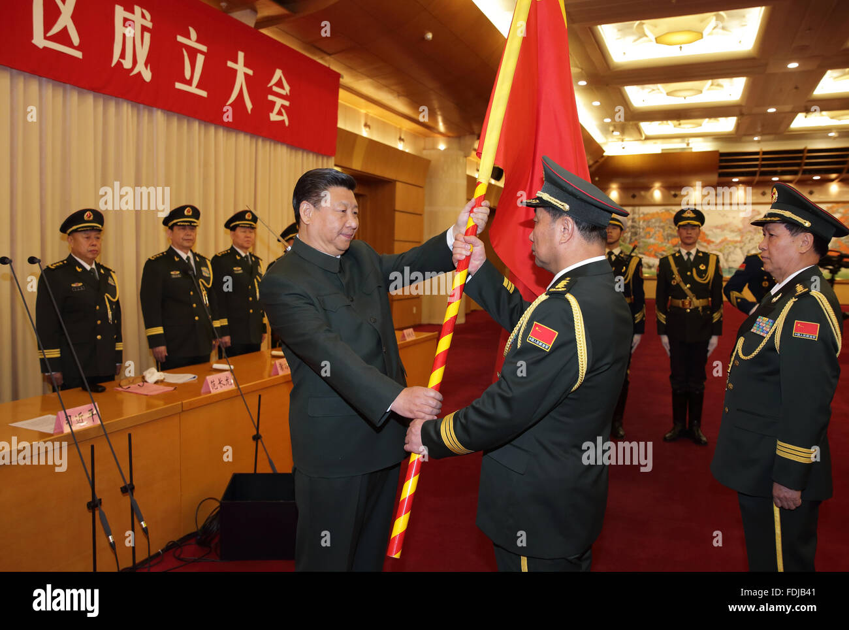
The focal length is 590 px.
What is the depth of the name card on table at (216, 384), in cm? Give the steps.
Endpoints: (201, 388), (233, 380)
Actual span ~ 16.5 cm
Span in the image = sqrt((233 - 201)**2 + (388 - 380)**2) = 33 px
Distance = focal length * actual span / span in the image = 590 * 16.5 / 33 = 295.0 cm
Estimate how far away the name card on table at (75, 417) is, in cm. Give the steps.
Endpoints: (54, 424), (98, 413)
Actual span ~ 17.1 cm
Span in the image = sqrt((98 - 54)**2 + (424 - 413)**2) = 45 px
Distance = focal length * actual span / span in the image = 590 * 17.1 / 45 = 224.2 cm
